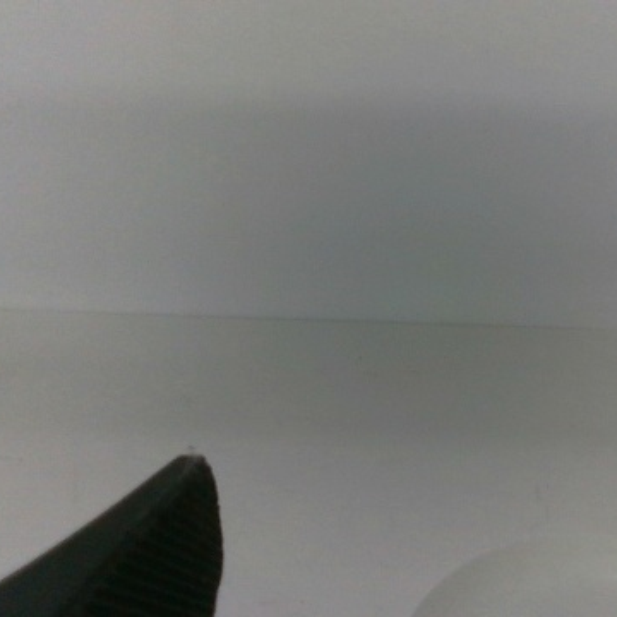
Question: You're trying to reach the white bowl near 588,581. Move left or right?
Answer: right

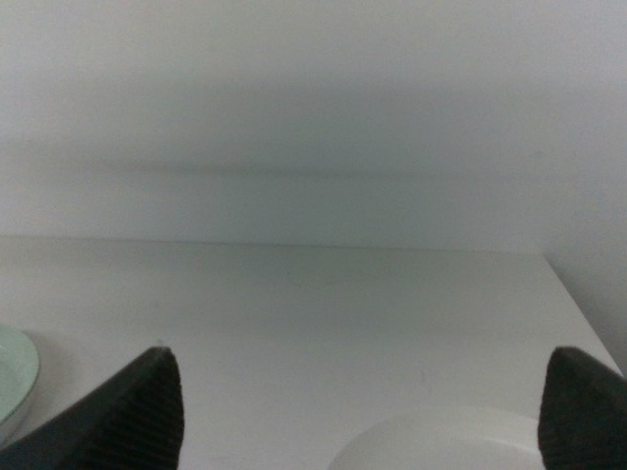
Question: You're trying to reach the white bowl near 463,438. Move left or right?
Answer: right

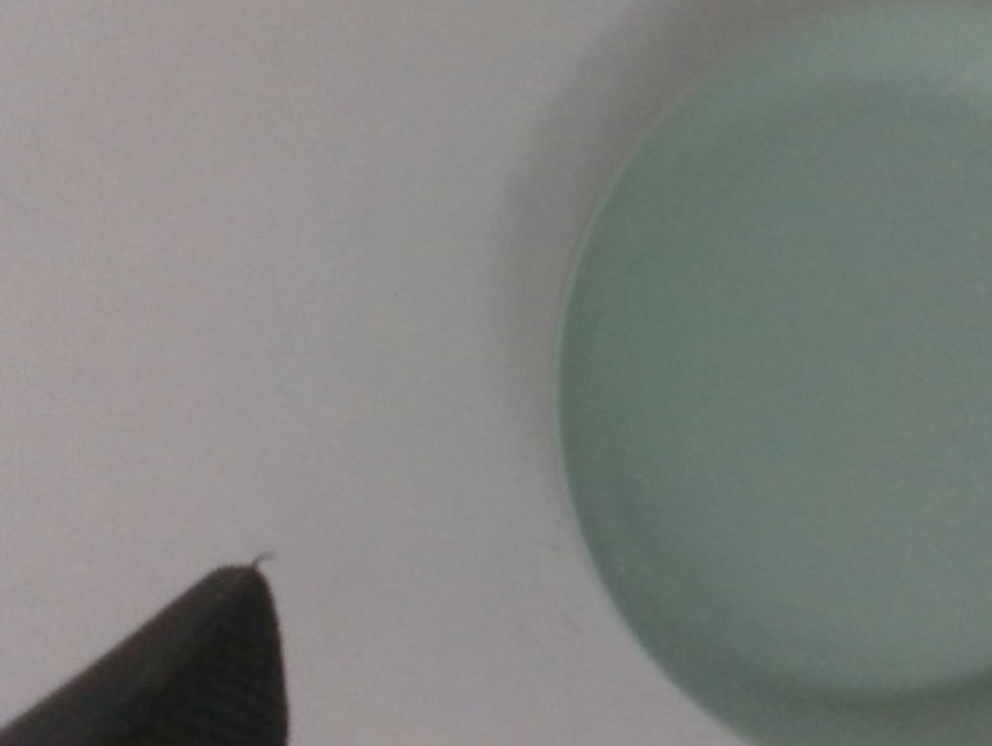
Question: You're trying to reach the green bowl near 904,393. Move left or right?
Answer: right

